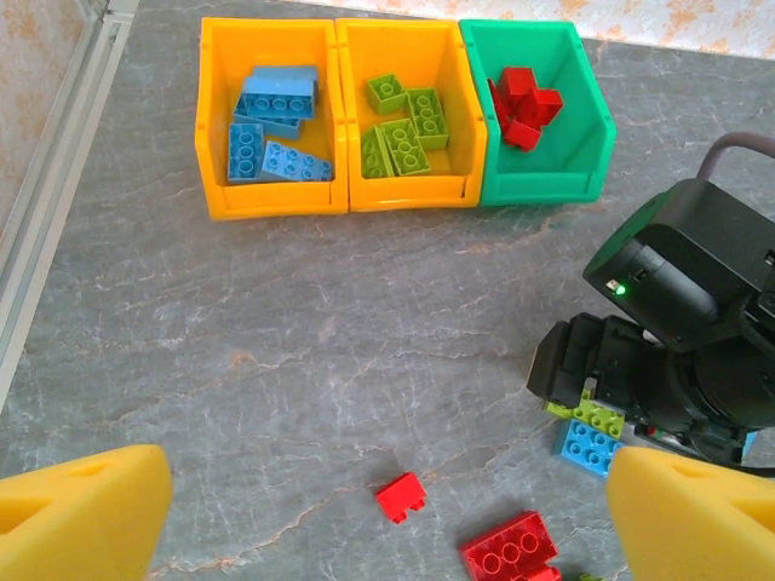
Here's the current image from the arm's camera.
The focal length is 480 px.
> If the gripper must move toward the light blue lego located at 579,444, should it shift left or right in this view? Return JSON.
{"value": "right"}
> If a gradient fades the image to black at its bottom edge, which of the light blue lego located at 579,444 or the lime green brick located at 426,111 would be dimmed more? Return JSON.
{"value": "the light blue lego"}
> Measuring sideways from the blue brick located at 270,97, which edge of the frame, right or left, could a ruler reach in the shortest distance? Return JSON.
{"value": "left"}
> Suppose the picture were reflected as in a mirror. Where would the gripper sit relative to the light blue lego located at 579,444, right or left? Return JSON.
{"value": "right"}
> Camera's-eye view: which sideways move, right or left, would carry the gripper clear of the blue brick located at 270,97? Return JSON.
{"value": "right"}
